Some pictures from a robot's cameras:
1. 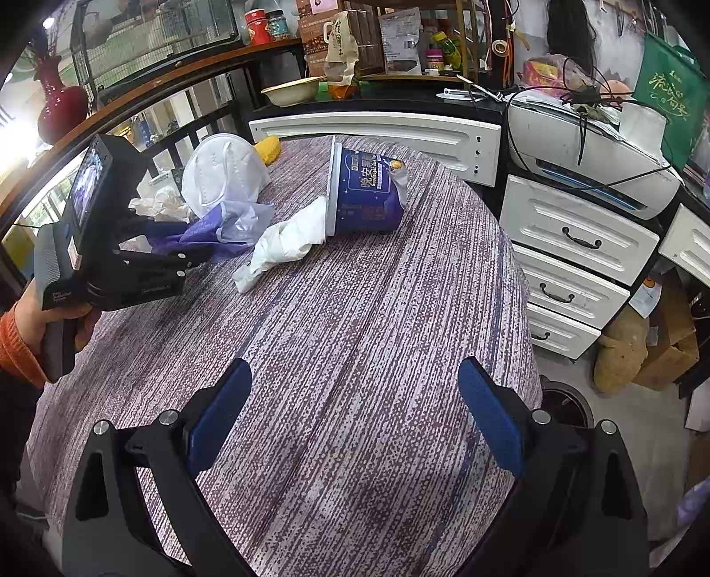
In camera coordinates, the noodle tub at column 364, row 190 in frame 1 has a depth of 7.6 inches.
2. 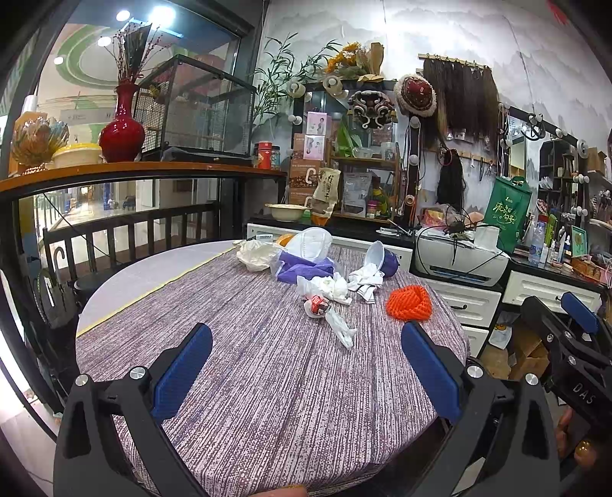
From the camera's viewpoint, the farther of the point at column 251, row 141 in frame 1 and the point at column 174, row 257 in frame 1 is the point at column 251, row 141 in frame 1.
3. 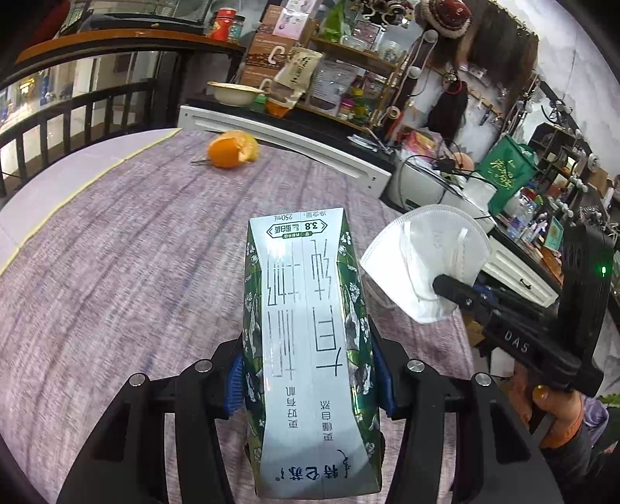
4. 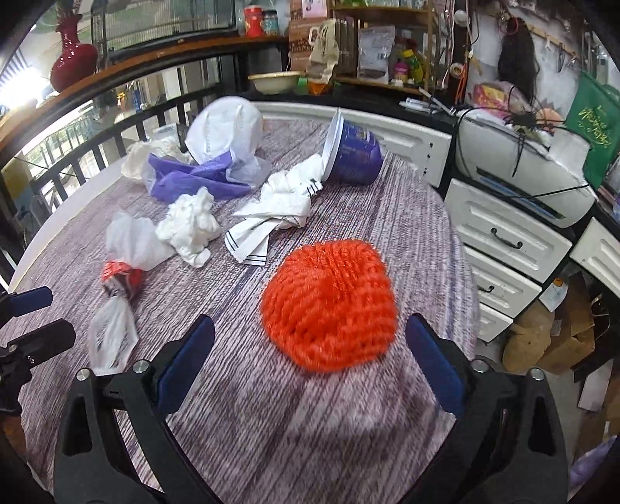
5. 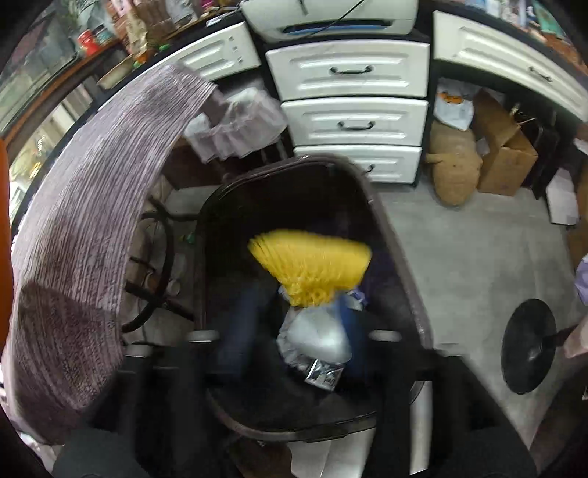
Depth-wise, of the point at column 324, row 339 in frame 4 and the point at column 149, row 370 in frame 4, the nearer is the point at column 149, row 370 in frame 4.
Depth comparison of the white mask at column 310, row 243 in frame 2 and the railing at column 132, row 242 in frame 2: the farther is the railing.
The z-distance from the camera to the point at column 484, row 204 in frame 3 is 25.4 inches.
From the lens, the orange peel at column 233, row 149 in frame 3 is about 13.3 inches away.
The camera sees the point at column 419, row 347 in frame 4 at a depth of 3.8 inches.
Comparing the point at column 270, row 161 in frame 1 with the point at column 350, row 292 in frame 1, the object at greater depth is the point at column 270, row 161 in frame 1.
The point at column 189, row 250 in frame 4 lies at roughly 7.4 inches from the camera.
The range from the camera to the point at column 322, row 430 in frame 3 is 2.6 inches.
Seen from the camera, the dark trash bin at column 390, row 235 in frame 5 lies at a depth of 7.9 inches.
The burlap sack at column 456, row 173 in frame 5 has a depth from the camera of 24.5 inches.
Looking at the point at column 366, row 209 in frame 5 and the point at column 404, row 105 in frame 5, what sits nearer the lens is the point at column 366, row 209 in frame 5.
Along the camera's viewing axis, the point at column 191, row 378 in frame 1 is 6.6 inches out.
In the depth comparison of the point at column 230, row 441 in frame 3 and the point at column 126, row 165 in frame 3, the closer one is the point at column 230, row 441 in frame 3.
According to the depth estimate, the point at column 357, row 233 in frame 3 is 14.0 inches from the camera.
